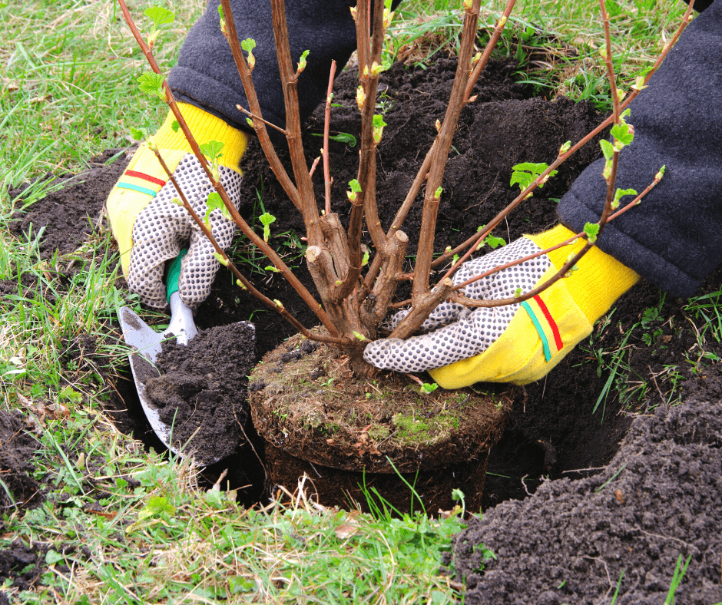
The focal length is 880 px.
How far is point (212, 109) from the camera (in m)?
0.811
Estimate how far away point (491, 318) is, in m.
0.672
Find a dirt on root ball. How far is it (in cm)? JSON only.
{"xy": [369, 422], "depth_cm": 66.8}
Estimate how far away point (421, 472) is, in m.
0.684
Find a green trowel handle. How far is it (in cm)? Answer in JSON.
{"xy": [174, 274], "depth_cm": 81.1}
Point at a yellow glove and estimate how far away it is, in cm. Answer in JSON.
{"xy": [513, 324], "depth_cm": 67.9}
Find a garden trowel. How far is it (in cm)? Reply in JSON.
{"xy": [154, 346], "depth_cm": 79.2}
